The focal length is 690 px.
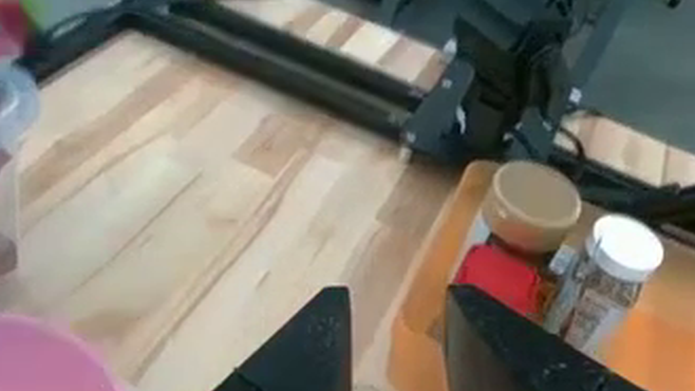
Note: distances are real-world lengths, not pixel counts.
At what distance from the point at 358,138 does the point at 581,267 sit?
0.268m

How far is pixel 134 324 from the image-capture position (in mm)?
442

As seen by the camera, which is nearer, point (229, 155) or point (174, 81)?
point (229, 155)

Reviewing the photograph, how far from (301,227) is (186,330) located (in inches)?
5.13

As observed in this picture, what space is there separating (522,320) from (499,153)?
53.1 centimetres

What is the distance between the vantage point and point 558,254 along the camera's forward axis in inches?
17.78

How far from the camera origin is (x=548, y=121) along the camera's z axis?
24.05 inches

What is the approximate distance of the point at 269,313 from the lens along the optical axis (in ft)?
1.539

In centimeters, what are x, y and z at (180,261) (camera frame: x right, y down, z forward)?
(-11.9, 4.7, 48.7)

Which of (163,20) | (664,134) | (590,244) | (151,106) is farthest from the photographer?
(664,134)

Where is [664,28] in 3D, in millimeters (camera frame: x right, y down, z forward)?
(1420, -749, 3062)

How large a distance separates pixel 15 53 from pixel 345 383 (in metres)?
0.293

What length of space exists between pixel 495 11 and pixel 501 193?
6.70 inches

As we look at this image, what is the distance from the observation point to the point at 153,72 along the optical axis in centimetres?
65.1

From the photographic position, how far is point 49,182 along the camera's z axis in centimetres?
51.8

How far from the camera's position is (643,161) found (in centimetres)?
69.6

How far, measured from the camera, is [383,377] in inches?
17.70

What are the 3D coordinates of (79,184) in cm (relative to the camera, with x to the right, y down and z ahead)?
(-20.5, -0.8, 52.2)

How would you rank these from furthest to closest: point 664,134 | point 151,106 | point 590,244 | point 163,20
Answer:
point 664,134, point 163,20, point 151,106, point 590,244

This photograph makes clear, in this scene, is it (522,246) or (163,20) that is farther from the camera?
(163,20)

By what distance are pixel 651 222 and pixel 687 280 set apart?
6.3 cm

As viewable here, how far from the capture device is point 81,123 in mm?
575
